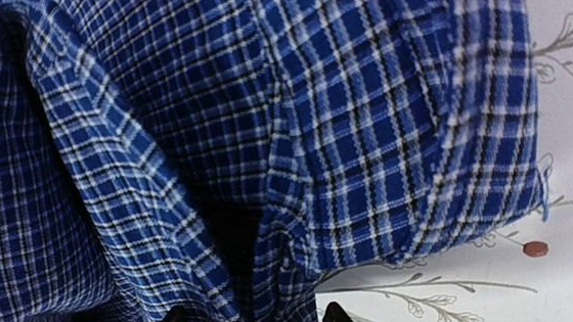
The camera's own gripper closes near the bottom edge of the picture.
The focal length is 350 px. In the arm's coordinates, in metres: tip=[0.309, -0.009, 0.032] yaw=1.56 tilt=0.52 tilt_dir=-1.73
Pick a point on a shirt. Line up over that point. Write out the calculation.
Shirt: at (222, 101)
Where the gripper would land: (255, 319)
Gap right in the picture ~ -0.012 m
Gap up in the picture ~ 0.061 m
Picture right, in the arm's axes = (cos(yaw), sin(yaw)) = (cos(1.56), sin(1.56)) = (0.011, 1.000)
Picture up, in the arm's axes = (-sin(yaw), cos(yaw)) = (-1.000, 0.011)
Move = gap right * picture right + gap up * picture up = -0.012 * (0.011, 1.000) + 0.061 * (-1.000, 0.011) = (-0.061, -0.011) m
Target = tip + move = (0.309, -0.009) + (-0.061, -0.011) = (0.248, -0.020) m
Distance to move = sqrt((-0.061)**2 + (-0.011)**2) = 0.062 m
Lined up before the move (within 0.02 m)? 0.062 >= 0.02, so no
